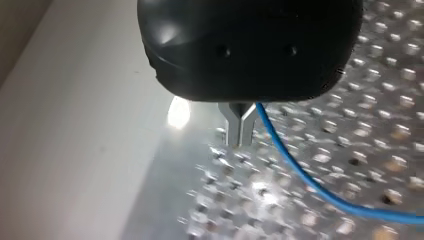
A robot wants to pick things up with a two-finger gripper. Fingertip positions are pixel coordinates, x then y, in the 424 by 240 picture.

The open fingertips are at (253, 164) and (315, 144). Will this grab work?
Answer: Yes

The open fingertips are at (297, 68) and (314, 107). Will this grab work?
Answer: No

